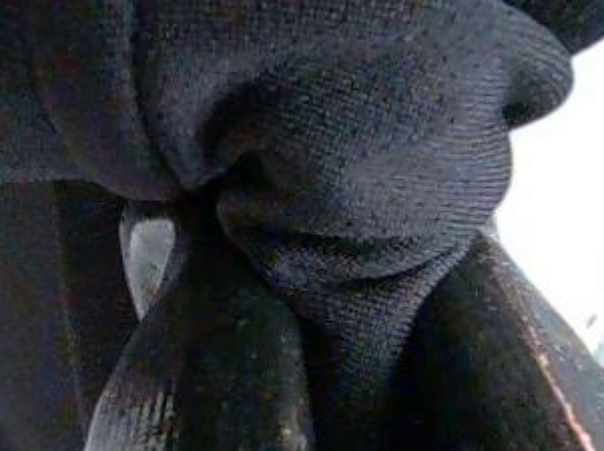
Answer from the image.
As far as I can tell, the bunched collar fabric at (342, 109) is 6.1 centimeters from the camera.
The distance separating point (494, 139) and the bunched collar fabric at (342, 109) is roughly 1.4 centimeters.
Between point (217, 81) and point (442, 25), the distance is 1.7 centimeters.
The vector from point (241, 19) to point (400, 347) has a length of 3.0 centimeters.
Point (217, 81) sits 6.1 centimeters from the camera.
The distance between the lens and point (494, 139) is 6.7 centimeters.
